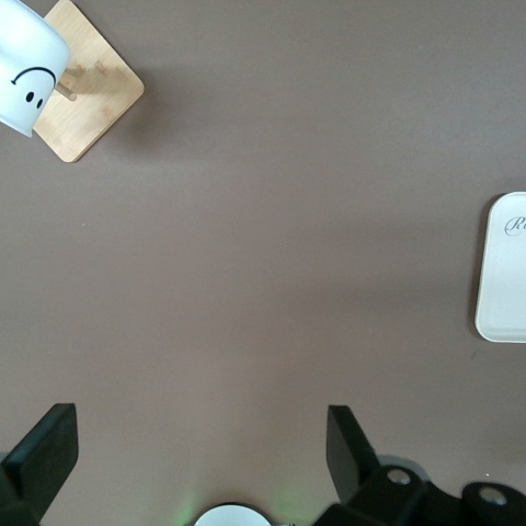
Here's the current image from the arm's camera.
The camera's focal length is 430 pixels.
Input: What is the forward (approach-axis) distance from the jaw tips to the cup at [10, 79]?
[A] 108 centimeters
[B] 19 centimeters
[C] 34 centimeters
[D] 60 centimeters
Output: [B]
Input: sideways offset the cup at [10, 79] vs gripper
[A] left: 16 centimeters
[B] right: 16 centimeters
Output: [A]
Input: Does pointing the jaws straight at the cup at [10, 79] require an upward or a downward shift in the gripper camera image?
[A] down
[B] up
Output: [B]
